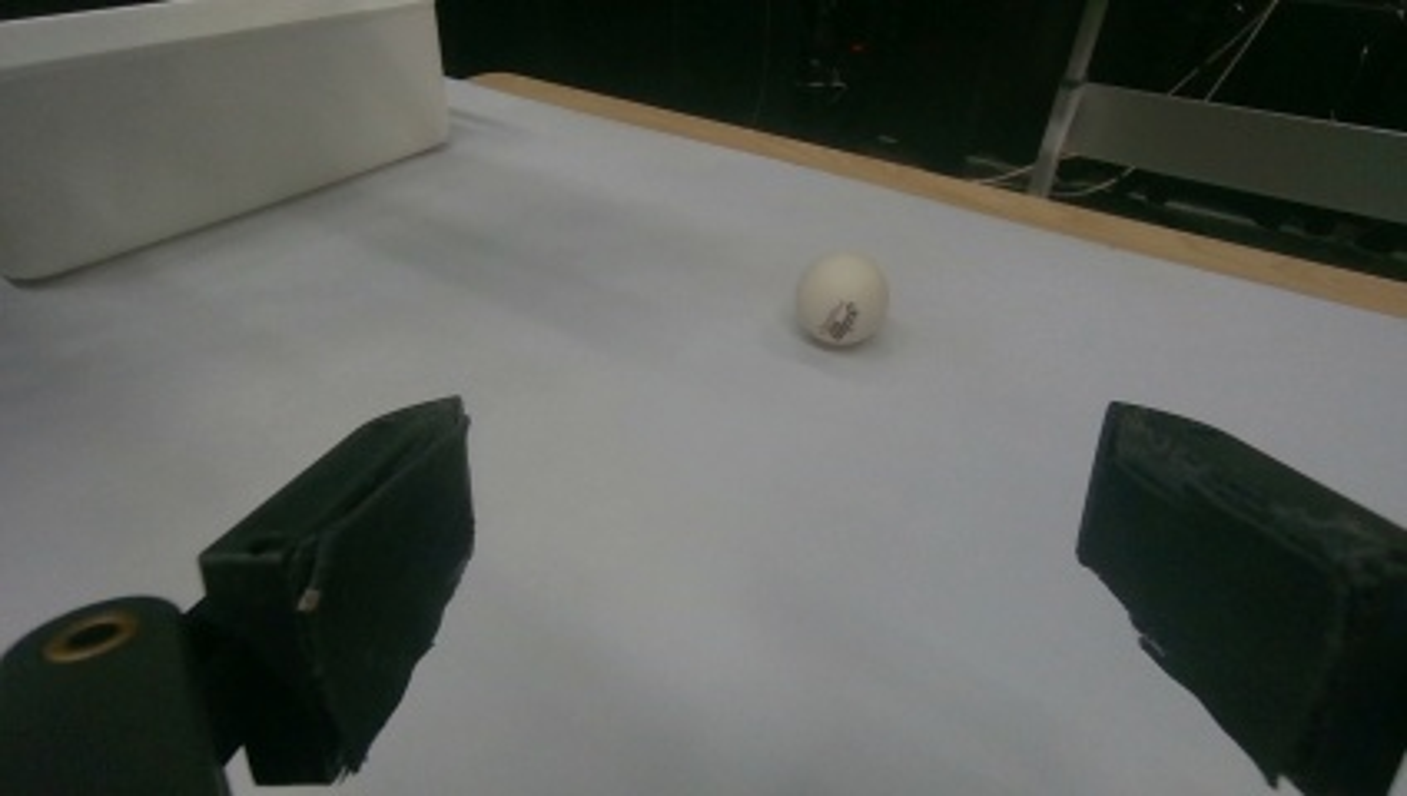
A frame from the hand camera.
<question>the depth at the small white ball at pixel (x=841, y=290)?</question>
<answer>30 centimeters</answer>
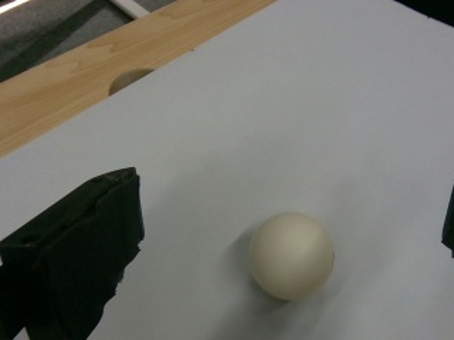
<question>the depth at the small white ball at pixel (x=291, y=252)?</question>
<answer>13 centimeters</answer>
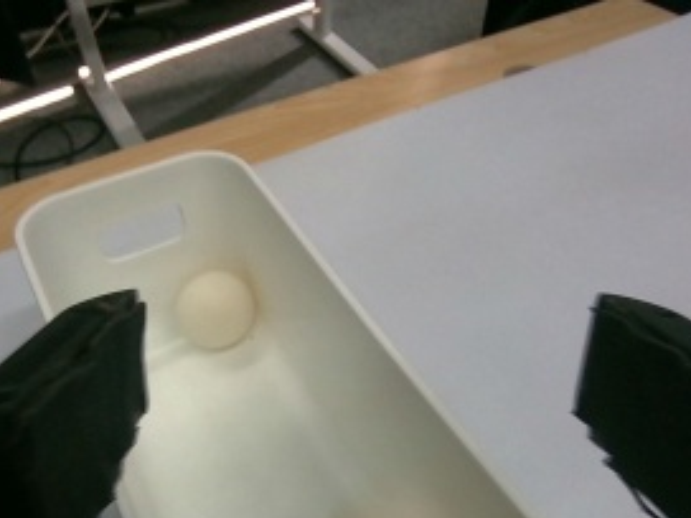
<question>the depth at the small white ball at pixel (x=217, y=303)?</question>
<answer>27 centimeters</answer>
